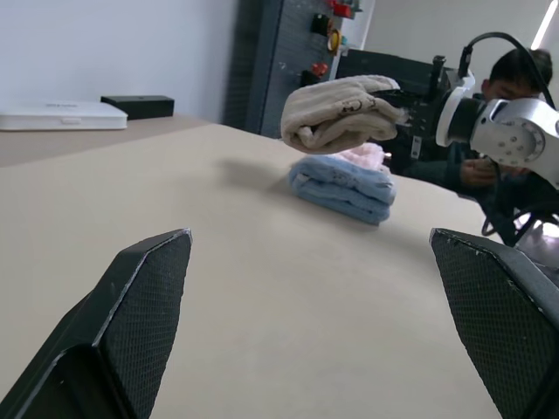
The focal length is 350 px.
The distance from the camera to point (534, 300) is 0.061 meters.
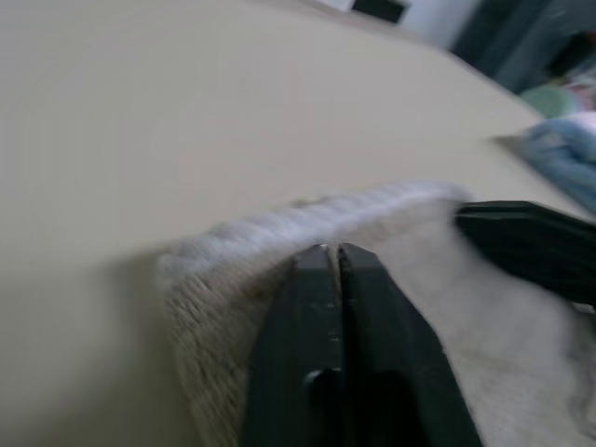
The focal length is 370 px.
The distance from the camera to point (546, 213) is 0.153 meters.
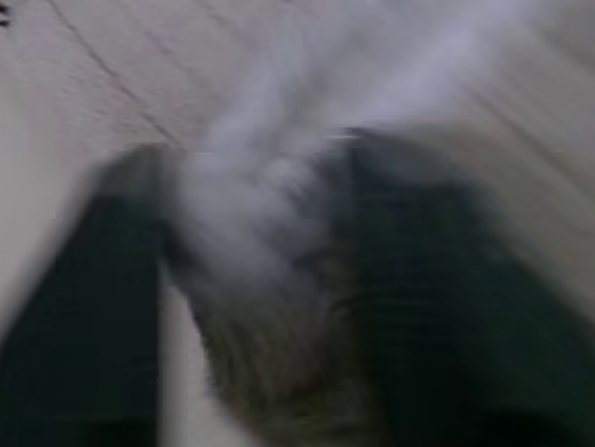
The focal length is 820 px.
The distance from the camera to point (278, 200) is 0.095 meters.
